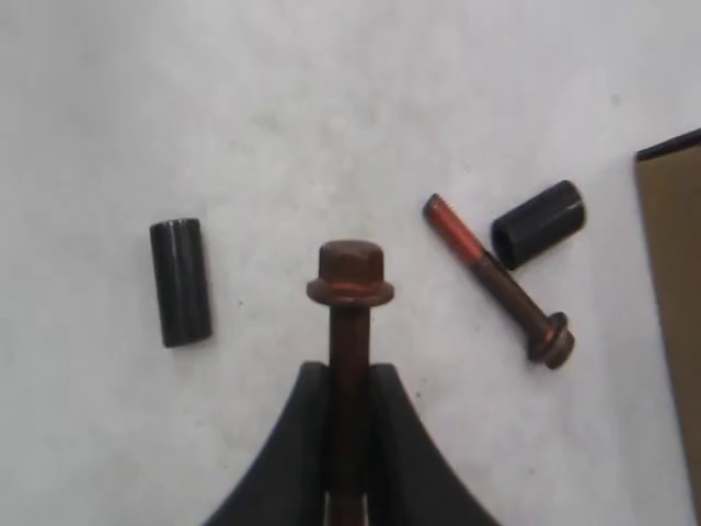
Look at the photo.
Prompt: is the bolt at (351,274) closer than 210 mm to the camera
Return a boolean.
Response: True

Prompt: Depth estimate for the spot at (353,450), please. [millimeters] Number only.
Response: 104

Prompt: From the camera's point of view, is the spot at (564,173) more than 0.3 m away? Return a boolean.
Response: False

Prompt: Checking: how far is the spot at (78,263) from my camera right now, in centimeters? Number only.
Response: 19

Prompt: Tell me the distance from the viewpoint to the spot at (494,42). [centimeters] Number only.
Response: 20

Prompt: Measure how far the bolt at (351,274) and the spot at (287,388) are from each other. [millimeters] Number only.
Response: 103

